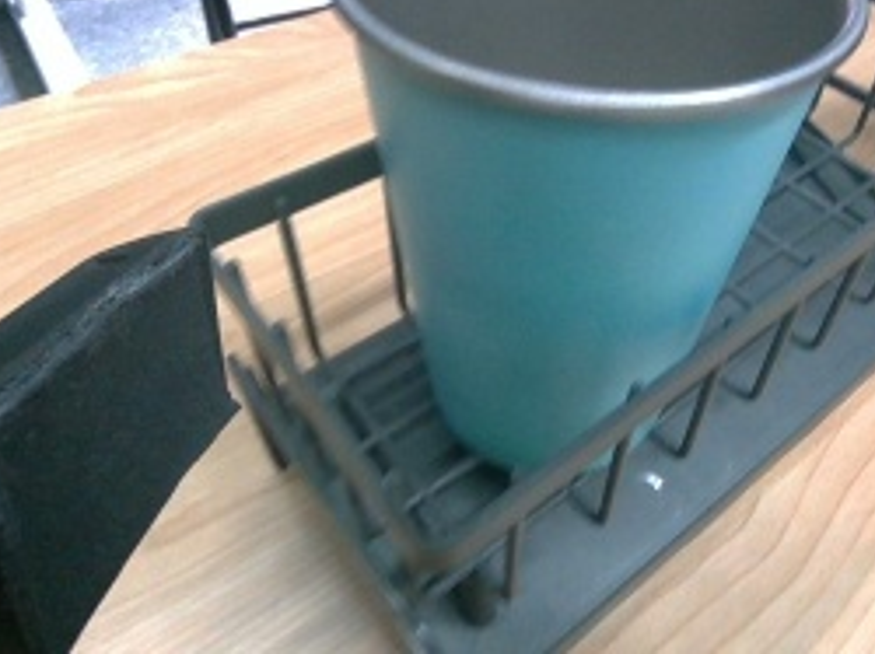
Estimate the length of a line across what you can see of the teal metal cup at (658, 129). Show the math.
Physical span ~ 6.9 cm
Edge pixels: (391, 198), (815, 89)
Span in pixels = sqrt((815 - 391)**2 + (198 - 89)**2) = 438 px
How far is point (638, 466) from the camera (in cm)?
21.0
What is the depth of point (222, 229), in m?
0.159
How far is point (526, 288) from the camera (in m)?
0.124
